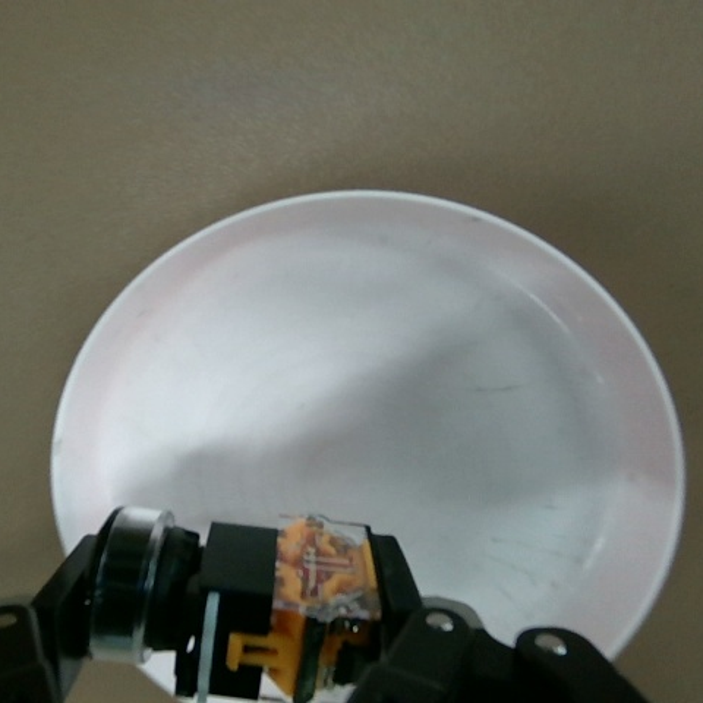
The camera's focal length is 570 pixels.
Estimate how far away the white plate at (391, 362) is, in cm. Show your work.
True span ≈ 16.9 cm
Edges: (89, 339), (682, 465)
Span in the image = √((682 - 89)² + (465 - 339)²) = 606 px
Depth = focal length · true span / span in the image = 570 · 16.9 / 606 = 15.9 cm
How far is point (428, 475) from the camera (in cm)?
18.3
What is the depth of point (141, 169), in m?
0.169
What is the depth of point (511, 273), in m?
0.159
